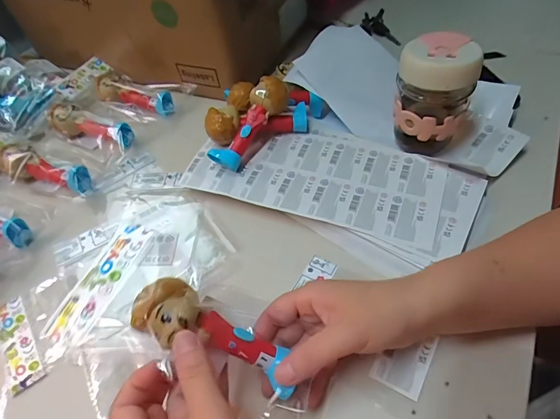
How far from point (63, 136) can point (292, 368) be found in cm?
46.5

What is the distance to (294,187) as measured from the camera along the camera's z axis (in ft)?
1.38

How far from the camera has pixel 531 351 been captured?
312mm

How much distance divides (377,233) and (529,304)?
135 mm

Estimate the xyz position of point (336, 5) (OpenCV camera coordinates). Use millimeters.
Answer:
(118, -426, 789)

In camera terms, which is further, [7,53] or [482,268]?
[7,53]

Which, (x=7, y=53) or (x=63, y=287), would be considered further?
(x=7, y=53)

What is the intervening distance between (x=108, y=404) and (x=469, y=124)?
0.47 meters

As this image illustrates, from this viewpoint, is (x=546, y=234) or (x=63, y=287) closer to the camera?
(x=546, y=234)

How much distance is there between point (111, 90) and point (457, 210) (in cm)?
48.7

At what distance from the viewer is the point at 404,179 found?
0.41 metres

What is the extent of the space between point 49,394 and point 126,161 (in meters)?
0.28

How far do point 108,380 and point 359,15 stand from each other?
724mm

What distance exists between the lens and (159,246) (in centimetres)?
41.0

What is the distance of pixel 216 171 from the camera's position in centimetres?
44.6

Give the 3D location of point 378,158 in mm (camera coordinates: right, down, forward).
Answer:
(113, -58, 432)

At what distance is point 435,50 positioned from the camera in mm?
371

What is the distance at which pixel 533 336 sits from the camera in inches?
12.46

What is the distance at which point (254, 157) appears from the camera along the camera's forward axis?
0.45 meters

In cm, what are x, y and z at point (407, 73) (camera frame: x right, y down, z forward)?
(13.1, -14.0, 38.8)

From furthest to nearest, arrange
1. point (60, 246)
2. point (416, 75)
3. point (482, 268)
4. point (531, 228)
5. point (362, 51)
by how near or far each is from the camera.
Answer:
1. point (362, 51)
2. point (60, 246)
3. point (416, 75)
4. point (531, 228)
5. point (482, 268)

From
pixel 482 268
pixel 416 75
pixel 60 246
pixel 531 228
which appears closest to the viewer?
pixel 482 268

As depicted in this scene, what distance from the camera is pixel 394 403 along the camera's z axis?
0.30m
